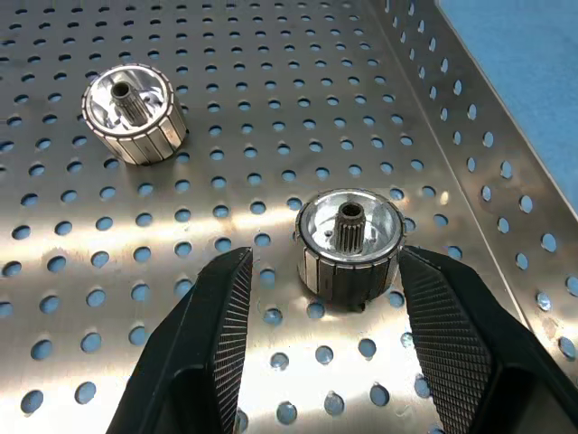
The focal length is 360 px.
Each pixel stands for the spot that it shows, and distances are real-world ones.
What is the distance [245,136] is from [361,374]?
0.130 metres

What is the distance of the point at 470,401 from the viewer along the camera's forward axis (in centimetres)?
6.5

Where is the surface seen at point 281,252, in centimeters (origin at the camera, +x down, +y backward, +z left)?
(1.7, -16.2, 0.1)

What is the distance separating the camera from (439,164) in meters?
0.189

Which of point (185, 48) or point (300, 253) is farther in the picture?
point (185, 48)

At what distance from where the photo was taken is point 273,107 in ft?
0.679

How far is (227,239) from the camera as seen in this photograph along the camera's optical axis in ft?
0.543

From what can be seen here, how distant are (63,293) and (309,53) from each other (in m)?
0.191

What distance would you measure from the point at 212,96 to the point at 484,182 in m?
0.153

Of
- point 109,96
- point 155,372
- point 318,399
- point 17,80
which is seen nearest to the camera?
point 155,372

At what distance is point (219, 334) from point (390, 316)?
0.102 metres

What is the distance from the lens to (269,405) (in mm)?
131

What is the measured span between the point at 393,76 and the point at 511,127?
0.286ft

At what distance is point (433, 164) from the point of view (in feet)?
0.619

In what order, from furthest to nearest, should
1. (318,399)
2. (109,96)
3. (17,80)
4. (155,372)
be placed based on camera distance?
1. (17,80)
2. (109,96)
3. (318,399)
4. (155,372)

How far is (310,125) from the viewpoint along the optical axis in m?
0.200

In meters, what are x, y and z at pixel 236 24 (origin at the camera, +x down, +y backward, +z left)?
(-0.129, -0.240, 0.032)

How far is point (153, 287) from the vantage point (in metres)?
0.153

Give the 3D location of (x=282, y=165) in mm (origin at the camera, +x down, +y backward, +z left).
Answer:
(-26, -186, 0)

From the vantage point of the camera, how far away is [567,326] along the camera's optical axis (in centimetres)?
13.6

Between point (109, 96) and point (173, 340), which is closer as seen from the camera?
point (173, 340)

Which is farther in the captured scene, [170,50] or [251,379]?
[170,50]
